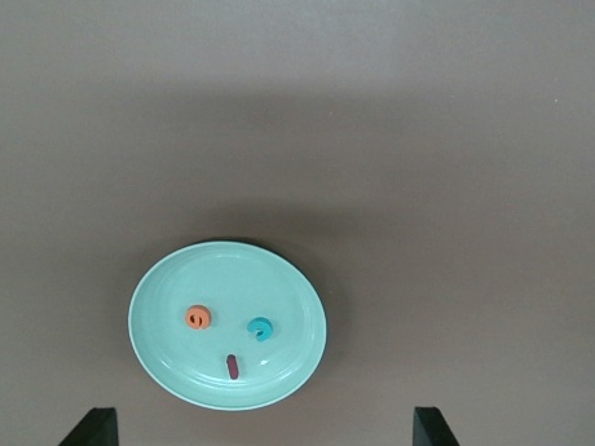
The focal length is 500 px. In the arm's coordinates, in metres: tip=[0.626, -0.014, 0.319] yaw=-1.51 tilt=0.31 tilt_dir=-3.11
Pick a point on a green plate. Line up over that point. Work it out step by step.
Green plate: at (166, 301)
Going straight down, the gripper lands at: (290, 158)
Offset right in the image ≈ -0.129 m
Offset up in the image ≈ -0.143 m
Image right, in the arm's axes = (cos(yaw), sin(yaw)) = (cos(-1.51), sin(-1.51)) = (0.061, -0.998)
Image up, in the arm's axes = (-sin(yaw), cos(yaw)) = (0.998, 0.061)
Move = offset right × image right + offset up × image up = -0.129 × (0.061, -0.998) + (-0.143) × (0.998, 0.061) = (-0.151, 0.120) m
Goal = tip + move = (0.626, -0.014) + (-0.151, 0.120) = (0.475, 0.106) m
Distance to move = √((-0.151)² + 0.120²) = 0.193 m
Lined up before the move (within 0.02 m)? 0.193 ≥ 0.02, so no
